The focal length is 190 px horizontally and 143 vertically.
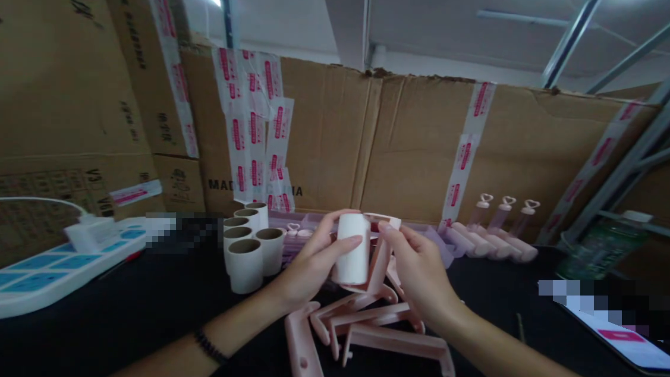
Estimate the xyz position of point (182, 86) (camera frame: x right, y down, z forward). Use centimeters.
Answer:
(-29.3, -26.4, 43.7)

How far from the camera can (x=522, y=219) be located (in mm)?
412

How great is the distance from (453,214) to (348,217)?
0.41 m

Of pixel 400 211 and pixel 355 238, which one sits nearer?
pixel 355 238

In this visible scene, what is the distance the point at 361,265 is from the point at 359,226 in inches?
2.29

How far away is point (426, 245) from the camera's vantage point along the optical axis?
0.21 m

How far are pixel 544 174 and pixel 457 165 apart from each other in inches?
9.33

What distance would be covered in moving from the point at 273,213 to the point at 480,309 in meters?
0.76

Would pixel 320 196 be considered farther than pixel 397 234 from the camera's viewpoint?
Yes

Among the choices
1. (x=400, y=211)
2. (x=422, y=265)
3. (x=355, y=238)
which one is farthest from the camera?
(x=400, y=211)

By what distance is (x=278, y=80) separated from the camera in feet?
1.36

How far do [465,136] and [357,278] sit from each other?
0.46m

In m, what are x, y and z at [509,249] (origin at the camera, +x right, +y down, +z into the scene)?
(0.413, 0.193, 0.398)

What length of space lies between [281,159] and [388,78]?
32.6 centimetres

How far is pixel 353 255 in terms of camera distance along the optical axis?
0.718 feet

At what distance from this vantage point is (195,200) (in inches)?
21.93

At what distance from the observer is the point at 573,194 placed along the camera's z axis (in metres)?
0.45

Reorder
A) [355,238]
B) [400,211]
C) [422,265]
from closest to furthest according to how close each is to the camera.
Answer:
[422,265] < [355,238] < [400,211]

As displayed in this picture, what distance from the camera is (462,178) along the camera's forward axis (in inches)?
18.13

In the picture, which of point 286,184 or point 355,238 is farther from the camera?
point 286,184

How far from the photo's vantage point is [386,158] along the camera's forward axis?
0.46 meters

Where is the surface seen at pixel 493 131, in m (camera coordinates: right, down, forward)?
(0.364, -0.174, 0.403)

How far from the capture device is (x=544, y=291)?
0.31 meters
